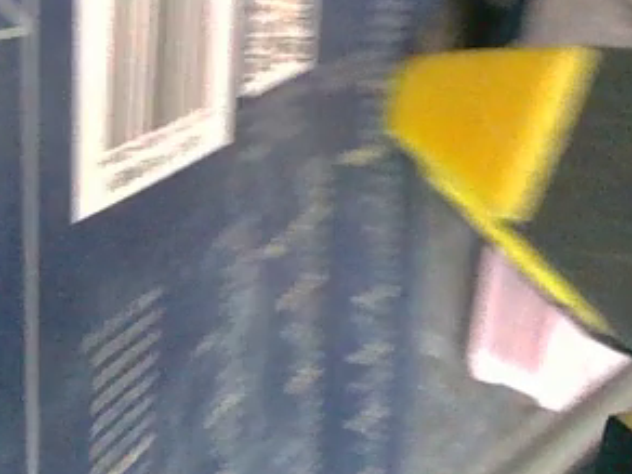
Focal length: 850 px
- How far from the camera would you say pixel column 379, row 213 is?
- Around 0.178 m.
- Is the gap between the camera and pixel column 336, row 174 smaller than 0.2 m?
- Yes
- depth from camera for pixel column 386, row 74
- It's roughly 0.168 m from the lens.
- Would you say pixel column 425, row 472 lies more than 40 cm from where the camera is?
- No
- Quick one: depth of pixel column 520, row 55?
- Estimated at 0.158 m.
